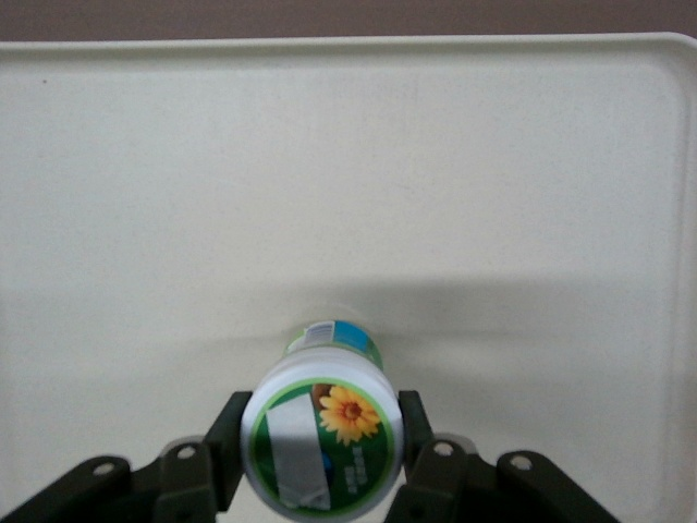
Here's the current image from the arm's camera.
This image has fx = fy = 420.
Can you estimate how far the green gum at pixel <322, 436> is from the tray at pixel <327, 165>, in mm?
130 millimeters.
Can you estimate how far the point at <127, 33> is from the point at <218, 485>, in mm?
209 millimeters.
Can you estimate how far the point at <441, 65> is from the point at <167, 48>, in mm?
135 millimeters.
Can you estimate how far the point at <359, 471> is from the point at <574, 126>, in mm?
190 millimeters.
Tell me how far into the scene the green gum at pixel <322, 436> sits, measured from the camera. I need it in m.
0.133 meters.
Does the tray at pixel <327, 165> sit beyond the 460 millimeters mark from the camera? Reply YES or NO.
NO.
